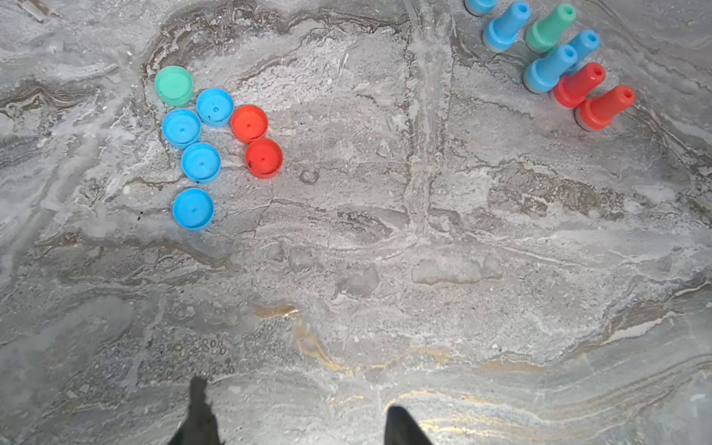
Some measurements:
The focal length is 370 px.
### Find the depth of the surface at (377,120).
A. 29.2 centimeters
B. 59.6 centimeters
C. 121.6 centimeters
A

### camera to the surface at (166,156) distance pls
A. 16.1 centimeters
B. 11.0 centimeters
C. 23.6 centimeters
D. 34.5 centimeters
C

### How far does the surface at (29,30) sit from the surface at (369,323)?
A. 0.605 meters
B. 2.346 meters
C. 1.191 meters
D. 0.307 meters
D

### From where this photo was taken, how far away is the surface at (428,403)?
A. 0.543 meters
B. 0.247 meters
B

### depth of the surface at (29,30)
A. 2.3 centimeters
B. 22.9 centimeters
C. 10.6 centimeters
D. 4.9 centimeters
B

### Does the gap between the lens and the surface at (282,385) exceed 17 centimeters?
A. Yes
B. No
A

